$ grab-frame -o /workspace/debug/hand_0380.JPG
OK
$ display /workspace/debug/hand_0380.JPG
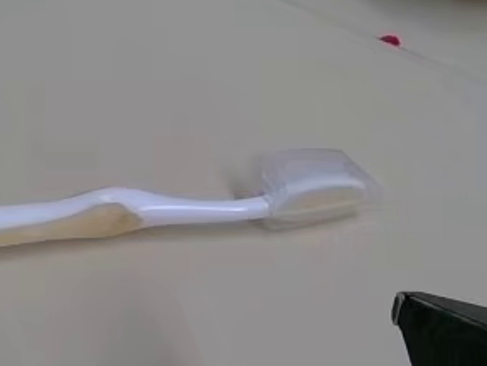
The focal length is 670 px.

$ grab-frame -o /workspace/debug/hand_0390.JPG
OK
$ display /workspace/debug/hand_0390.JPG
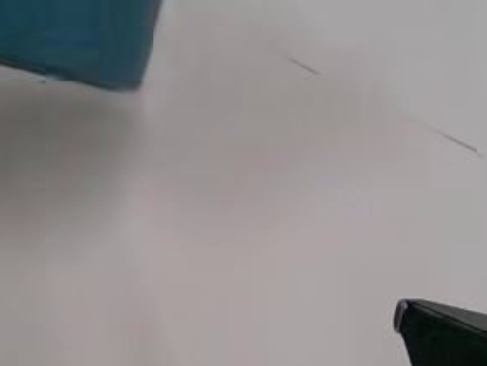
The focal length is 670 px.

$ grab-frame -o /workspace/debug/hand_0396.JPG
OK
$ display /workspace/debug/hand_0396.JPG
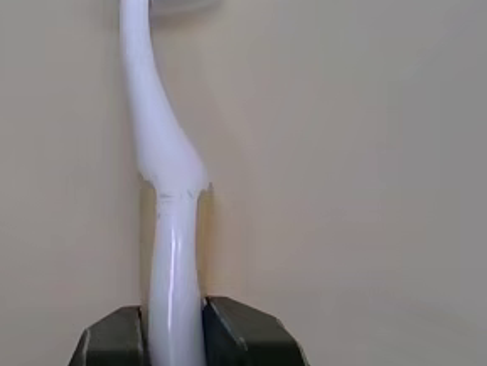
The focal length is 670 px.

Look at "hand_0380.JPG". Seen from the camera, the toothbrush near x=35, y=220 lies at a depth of 0.172 metres.
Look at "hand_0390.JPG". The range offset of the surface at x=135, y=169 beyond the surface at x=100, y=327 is 0.063 metres.
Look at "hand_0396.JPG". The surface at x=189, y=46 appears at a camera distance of 0.121 metres.
